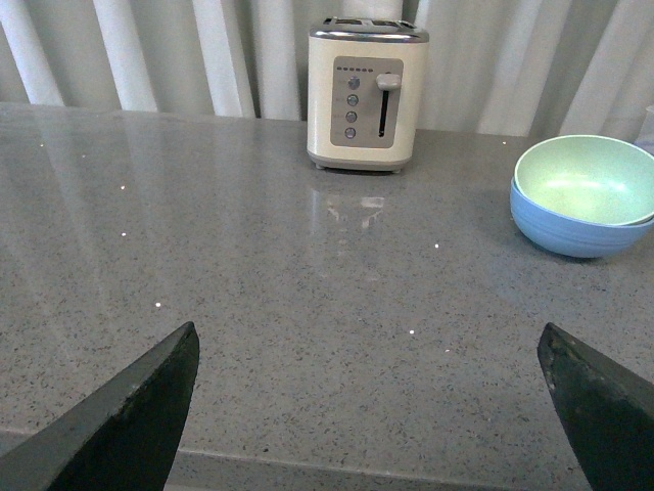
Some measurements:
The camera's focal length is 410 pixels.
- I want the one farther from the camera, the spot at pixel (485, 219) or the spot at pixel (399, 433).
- The spot at pixel (485, 219), I'd say.
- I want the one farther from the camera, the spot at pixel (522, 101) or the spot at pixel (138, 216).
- The spot at pixel (522, 101), I'd say.
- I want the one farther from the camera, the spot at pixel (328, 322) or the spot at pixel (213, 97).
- The spot at pixel (213, 97), I'd say.
